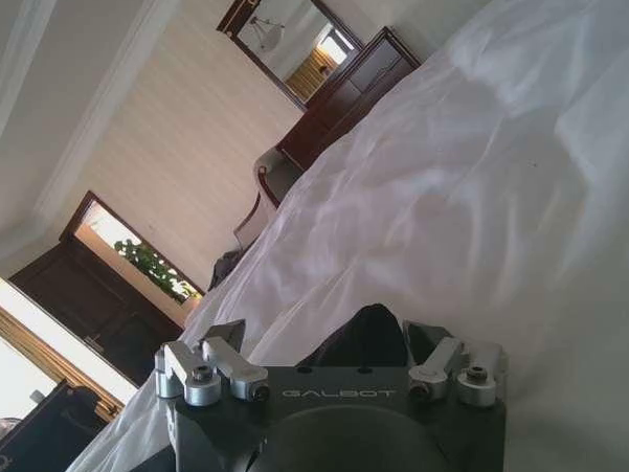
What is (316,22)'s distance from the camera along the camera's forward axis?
3176 mm

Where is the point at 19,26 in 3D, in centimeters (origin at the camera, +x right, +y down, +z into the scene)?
(-192.6, -136.8, 262.5)

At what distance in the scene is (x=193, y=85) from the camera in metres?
3.663

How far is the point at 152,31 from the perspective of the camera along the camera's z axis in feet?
11.537

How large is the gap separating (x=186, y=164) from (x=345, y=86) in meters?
1.890

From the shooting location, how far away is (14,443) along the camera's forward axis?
2471 millimetres

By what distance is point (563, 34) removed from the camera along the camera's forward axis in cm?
34.0

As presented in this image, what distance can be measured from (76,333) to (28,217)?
4.914 feet

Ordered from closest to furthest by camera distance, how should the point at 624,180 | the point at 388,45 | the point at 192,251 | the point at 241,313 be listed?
the point at 624,180, the point at 241,313, the point at 388,45, the point at 192,251

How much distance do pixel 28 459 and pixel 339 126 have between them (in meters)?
3.065

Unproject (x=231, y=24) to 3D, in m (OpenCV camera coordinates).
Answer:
(-0.666, -1.708, 3.287)

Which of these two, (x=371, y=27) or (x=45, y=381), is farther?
(x=45, y=381)

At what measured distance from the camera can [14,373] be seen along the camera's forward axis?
4568 mm

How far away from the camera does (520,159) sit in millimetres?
253

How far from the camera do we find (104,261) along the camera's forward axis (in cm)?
504.4

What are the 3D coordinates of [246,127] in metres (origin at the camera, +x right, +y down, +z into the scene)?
(-0.617, -0.990, 3.722)

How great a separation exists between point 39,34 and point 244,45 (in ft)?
4.734

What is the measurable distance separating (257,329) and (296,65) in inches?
129.16

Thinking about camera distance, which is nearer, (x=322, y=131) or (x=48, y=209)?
(x=322, y=131)

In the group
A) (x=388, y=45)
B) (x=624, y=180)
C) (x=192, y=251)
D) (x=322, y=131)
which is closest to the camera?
(x=624, y=180)

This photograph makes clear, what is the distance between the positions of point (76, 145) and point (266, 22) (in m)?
2.405

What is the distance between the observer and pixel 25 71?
281.4 cm

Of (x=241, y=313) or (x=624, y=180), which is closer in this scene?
(x=624, y=180)
